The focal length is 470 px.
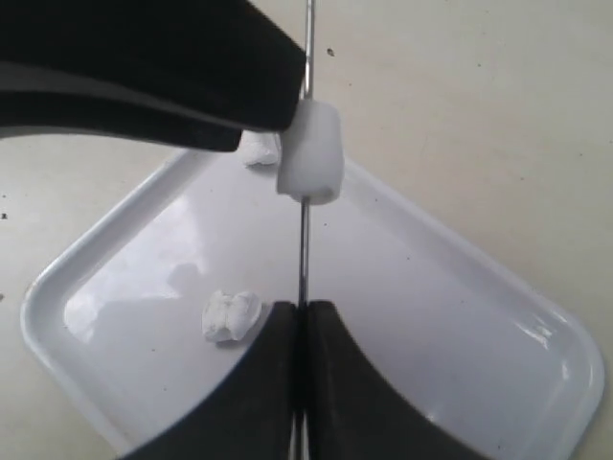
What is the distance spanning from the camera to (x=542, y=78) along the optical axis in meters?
0.322

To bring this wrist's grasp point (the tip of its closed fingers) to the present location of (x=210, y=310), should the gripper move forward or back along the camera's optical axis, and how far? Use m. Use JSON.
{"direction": "forward", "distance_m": 0.133}

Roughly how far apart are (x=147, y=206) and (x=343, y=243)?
0.118 m

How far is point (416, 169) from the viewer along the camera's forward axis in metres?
0.295

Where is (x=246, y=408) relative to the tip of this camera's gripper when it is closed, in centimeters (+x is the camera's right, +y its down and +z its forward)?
(-0.8, -0.2, -4.9)

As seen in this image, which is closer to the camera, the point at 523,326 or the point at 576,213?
the point at 523,326

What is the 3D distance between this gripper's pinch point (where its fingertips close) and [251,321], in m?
0.133

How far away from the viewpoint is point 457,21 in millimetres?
346

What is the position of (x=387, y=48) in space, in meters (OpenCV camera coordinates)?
(0.058, -0.115, 0.337)

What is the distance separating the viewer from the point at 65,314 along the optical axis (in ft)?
0.853

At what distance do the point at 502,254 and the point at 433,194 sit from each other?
0.052m

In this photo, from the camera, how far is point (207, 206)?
0.285 meters

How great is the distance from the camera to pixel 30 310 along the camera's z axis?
0.255 metres

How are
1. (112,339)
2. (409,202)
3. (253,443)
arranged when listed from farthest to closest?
(409,202), (112,339), (253,443)

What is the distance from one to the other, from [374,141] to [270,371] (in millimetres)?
238

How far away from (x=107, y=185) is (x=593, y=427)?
11.70 inches

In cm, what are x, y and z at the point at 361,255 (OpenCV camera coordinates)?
(3.2, 2.6, 26.9)

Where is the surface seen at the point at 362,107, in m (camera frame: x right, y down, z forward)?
(0.038, -0.068, 0.315)

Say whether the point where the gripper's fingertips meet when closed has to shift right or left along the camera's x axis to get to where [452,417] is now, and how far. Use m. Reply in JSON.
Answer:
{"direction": "right", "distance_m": 0.073}

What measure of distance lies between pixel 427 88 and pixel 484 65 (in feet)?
0.146

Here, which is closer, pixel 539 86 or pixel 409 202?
pixel 409 202

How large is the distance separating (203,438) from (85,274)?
0.233 m

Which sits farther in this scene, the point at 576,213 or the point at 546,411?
the point at 576,213

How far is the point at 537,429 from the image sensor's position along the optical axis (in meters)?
0.229

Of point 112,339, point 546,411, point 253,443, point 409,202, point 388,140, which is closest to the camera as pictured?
point 253,443

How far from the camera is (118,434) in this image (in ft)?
0.756

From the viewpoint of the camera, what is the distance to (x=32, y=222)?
28.5 centimetres
